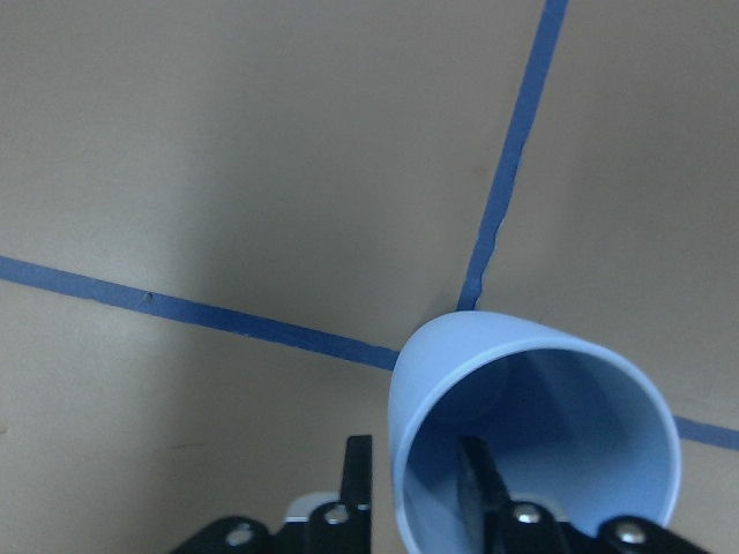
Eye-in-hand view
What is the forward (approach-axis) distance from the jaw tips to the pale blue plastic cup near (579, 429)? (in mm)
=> Around 36 mm to go.
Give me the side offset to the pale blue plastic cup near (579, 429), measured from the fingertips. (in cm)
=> 6.3 cm right, approximately.
